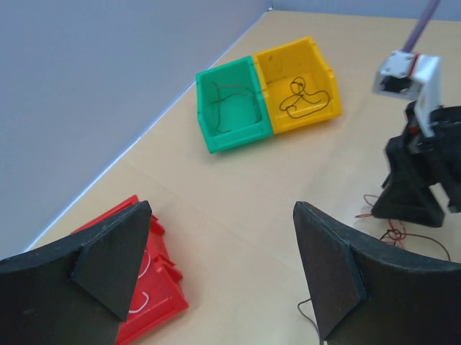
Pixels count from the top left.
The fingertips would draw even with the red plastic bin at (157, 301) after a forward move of 3 cm.
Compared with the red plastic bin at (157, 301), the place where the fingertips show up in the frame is higher.
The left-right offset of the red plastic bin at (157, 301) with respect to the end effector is 10 cm left.
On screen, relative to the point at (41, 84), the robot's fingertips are lower.
